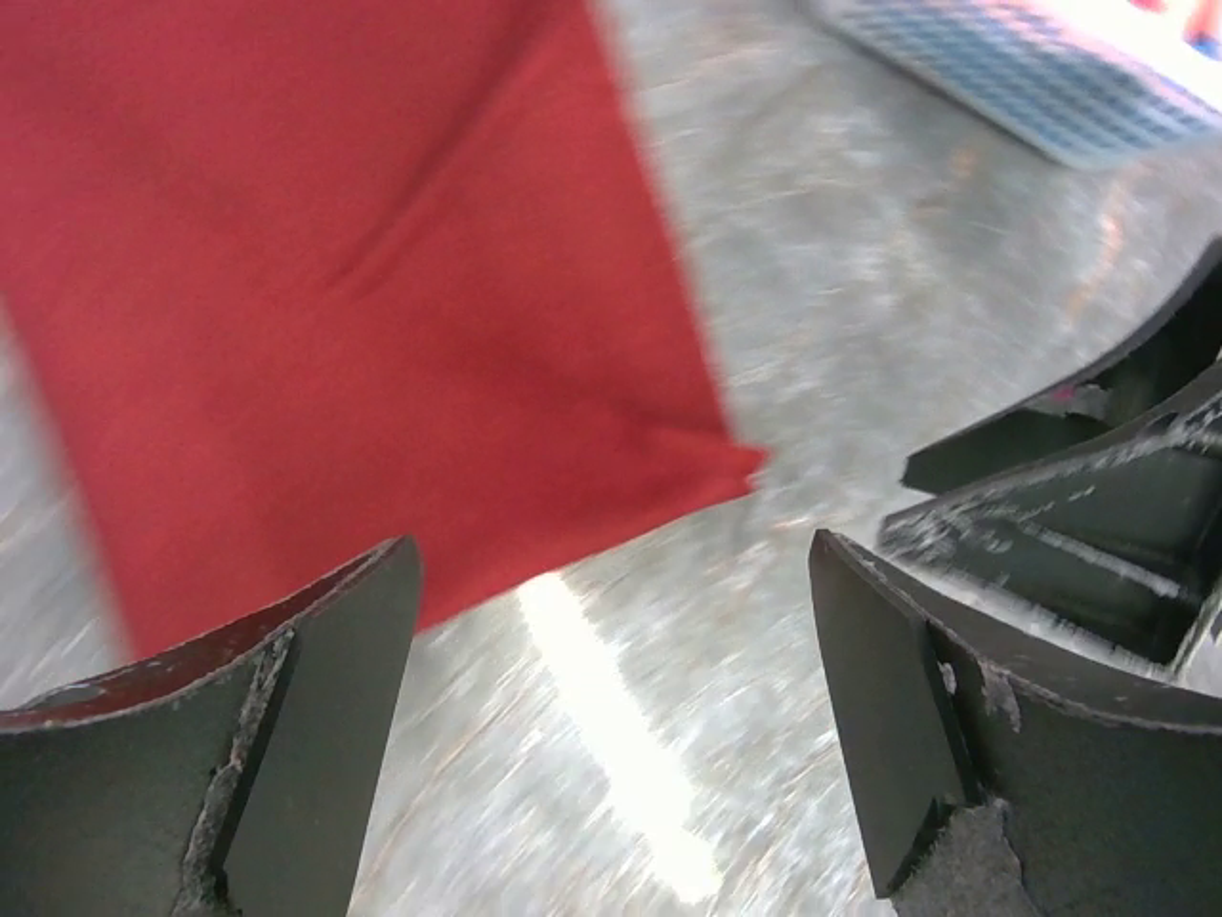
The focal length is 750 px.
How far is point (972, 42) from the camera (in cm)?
33.5
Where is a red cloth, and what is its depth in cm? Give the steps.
Position in the image: (340, 281)
Opposite edges: (38, 380), (634, 158)
Size in pixels = √((634 - 38)² + (380 - 158)²) = 636 px
Physical size ≈ 22.6 cm
Depth = focal length · physical size / size in pixels = 750 · 22.6 / 636 = 26.7 cm
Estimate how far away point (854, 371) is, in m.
0.345
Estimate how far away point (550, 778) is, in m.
0.271
